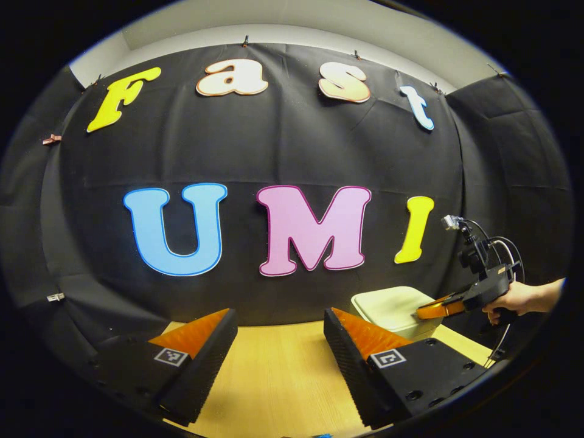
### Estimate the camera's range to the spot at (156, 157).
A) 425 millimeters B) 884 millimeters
A) 425 millimeters

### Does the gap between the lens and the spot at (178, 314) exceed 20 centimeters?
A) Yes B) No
A) Yes

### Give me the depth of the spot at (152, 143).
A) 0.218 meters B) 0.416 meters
B) 0.416 meters

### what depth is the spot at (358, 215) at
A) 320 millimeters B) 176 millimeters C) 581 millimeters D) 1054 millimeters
C) 581 millimeters

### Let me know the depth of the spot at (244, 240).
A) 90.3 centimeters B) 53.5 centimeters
B) 53.5 centimeters

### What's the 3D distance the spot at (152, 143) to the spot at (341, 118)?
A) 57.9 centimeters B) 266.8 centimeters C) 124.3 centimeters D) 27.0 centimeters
A) 57.9 centimeters

